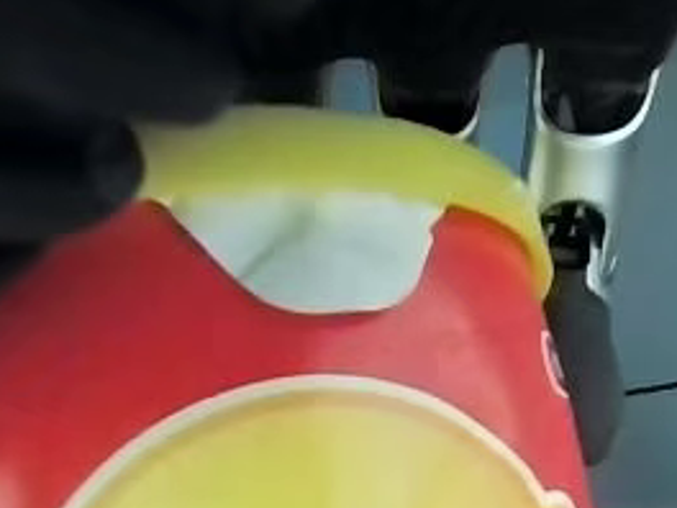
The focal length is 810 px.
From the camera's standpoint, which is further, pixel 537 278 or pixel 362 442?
pixel 537 278

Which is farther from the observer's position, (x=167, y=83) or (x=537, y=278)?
(x=537, y=278)

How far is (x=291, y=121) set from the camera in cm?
8.6

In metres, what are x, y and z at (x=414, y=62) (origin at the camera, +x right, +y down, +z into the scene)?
(0.008, -0.019, 0.087)

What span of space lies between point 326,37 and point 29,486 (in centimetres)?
4.9

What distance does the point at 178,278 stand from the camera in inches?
2.89

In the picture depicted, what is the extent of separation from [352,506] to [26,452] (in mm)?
30

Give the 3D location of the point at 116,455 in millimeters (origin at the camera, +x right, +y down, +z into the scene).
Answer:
(-20, 18, 70)

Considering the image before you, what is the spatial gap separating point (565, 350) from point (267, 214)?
0.176 feet

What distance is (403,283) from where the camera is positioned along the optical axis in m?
0.077

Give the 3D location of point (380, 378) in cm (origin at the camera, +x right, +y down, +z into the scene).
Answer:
(0.4, 1.1, 7.3)

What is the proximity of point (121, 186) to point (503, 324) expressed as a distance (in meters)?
0.040

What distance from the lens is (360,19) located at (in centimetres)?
7.9

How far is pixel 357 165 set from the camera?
83 millimetres

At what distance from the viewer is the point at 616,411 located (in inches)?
4.39

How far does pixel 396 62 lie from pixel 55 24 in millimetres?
40

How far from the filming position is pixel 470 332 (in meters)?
0.079

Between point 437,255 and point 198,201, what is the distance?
0.076 ft

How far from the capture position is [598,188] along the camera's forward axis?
11.7 cm

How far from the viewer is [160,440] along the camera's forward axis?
6.9cm
